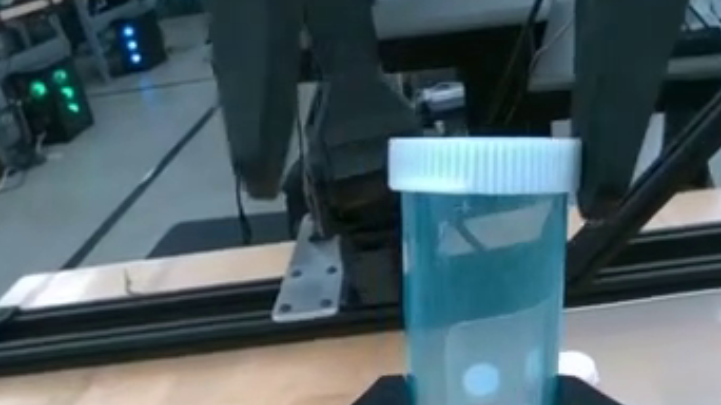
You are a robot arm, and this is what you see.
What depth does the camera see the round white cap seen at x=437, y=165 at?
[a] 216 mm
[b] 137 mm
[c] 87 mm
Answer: c
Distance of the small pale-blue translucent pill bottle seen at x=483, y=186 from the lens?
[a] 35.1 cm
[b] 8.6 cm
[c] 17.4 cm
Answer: b
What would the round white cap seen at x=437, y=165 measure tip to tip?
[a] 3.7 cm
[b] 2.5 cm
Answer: b
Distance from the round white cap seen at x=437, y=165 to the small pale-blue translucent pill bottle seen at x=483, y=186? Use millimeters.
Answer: 7 mm
